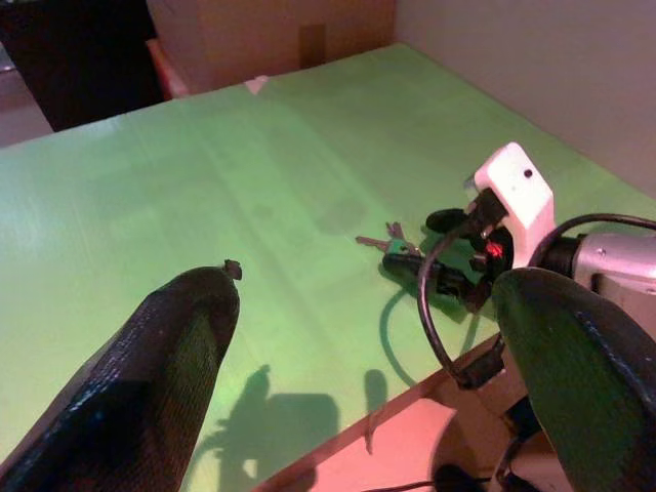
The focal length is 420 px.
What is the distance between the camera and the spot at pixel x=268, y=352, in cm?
32

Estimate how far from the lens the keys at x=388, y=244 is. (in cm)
39

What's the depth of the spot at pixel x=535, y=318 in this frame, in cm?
8

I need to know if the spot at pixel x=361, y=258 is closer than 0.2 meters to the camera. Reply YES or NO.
NO

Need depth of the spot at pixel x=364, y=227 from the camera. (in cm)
41

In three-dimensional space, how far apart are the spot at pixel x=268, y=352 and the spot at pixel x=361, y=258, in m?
0.12

